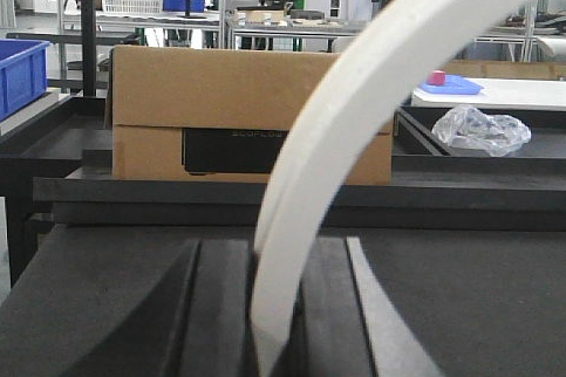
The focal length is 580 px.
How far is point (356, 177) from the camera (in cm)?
95.6
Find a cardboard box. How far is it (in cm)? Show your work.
Position in the image: (199, 115)
Endpoints: (219, 181), (224, 51)
Size in pixels = √((224 − 219)² + (181 − 51)²) = 130 px
Physical size ≈ 21.0 cm
Distance from the camera = focal length × physical size / size in pixels = 580 × 21.0 / 130 = 93.7 cm
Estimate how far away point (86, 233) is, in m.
0.90
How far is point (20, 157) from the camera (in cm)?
126.0
